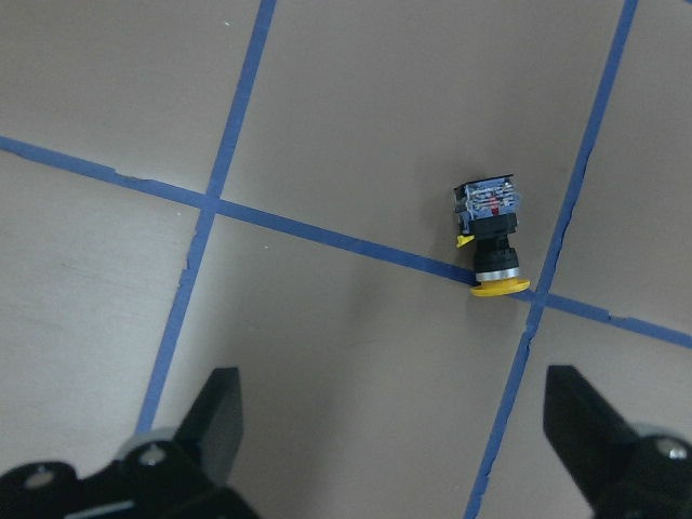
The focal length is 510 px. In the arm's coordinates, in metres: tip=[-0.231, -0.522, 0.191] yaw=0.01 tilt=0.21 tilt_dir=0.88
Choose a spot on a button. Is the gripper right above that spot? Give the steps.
Button: at (492, 243)
Spot straight below the gripper: (341, 301)
Error right in the image ≈ 0.096 m
Error up in the image ≈ 0.038 m
Image right, in the arm's axes = (cos(yaw), sin(yaw)) = (cos(0.01), sin(0.01)) = (1.000, 0.010)
Image up, in the arm's axes = (-sin(yaw), cos(yaw)) = (-0.010, 1.000)
Move = error right * image right + error up * image up = 0.096 * (1.000, 0.010) + 0.038 * (-0.010, 1.000) = (0.096, 0.039) m
Goal = tip + move = (-0.231, -0.522) + (0.096, 0.039) = (-0.135, -0.483) m
Length of the move = sqrt(0.096^2 + 0.039^2) = 0.104 m
Lined up (within 0.02 m)? 0.104 >= 0.02, so no
